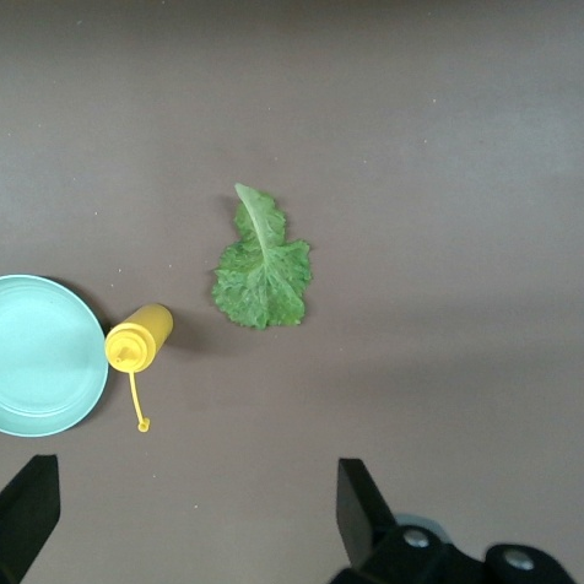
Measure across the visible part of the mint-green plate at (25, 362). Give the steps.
Real span ≈ 19.7 cm
Edges: (25, 275), (25, 436)
Span in pixels = 436 - 275 = 161 px
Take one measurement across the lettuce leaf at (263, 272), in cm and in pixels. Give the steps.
Real span ≈ 14.1 cm
Edges: (252, 326), (277, 209)
Span in pixels = √((277 - 252)² + (326 - 209)²) = 120 px
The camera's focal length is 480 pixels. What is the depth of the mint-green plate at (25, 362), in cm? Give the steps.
Depth = focal length · real span / span in pixels = 480 · 19.7 / 161 = 58.7 cm
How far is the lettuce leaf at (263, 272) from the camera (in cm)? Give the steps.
Depth = focal length · real span / span in pixels = 480 · 14.1 / 120 = 56.4 cm
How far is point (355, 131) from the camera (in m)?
0.54
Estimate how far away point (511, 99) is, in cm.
53.7
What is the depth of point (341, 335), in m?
0.58
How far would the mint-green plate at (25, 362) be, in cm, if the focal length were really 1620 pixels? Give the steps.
Depth = focal length · real span / span in pixels = 1620 · 19.7 / 161 = 198.2 cm
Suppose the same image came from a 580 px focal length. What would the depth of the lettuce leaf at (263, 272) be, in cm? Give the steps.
Depth = focal length · real span / span in pixels = 580 · 14.1 / 120 = 68.2 cm
